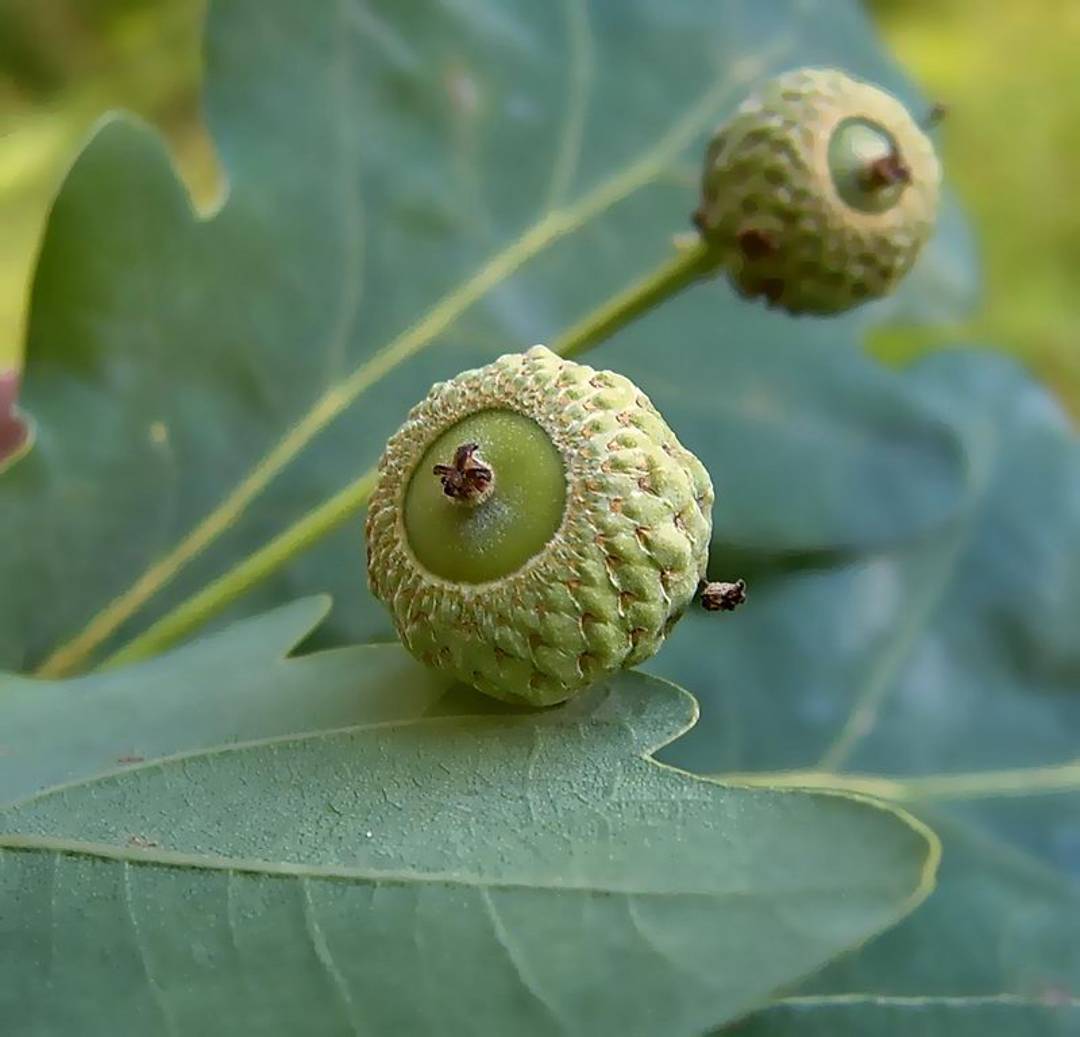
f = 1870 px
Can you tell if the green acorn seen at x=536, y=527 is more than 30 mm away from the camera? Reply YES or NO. YES.
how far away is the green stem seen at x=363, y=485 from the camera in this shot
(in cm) Estimated at 9.1 cm.
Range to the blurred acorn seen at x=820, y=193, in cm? I'd estimate 8.9 cm.
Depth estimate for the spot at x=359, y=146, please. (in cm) Roughly 11.2 cm.
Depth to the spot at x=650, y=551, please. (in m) 0.076 m or so.
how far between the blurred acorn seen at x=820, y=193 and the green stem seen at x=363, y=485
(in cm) Close to 2.6 cm.
